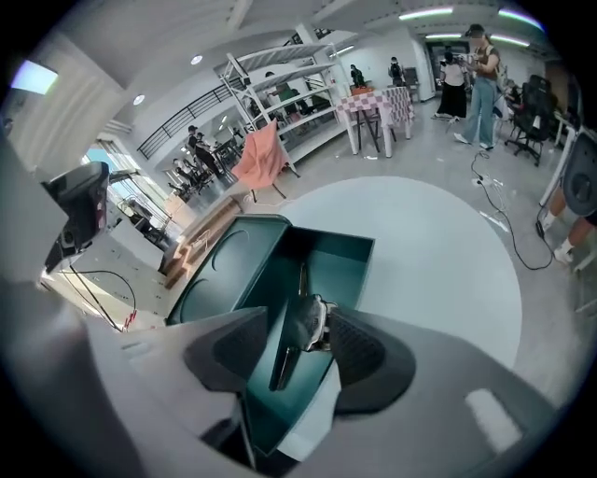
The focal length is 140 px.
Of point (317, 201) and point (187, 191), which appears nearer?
point (317, 201)

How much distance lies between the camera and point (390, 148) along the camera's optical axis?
1296 millimetres

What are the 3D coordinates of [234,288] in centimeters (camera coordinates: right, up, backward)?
(-8.9, -6.8, -18.0)

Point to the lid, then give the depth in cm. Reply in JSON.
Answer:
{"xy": [217, 272], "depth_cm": 21.3}

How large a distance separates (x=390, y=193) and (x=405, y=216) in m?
0.065

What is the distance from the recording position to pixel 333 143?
234.4 cm

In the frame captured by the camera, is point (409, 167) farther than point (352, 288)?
Yes

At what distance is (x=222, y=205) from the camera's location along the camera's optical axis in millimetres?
2129

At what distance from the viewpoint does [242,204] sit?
87.24 inches

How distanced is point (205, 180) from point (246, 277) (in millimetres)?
5145

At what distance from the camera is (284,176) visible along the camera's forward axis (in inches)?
88.40

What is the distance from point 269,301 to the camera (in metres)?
0.192

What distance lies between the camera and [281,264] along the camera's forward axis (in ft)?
0.669

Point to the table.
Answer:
(437, 252)

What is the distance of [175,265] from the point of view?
1898 mm

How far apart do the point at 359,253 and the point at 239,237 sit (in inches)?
7.79

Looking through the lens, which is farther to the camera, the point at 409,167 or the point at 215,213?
the point at 215,213

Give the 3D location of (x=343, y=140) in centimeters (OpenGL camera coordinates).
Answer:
(85.6, 186.2, -226.0)

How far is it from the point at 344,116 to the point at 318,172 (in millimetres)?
808
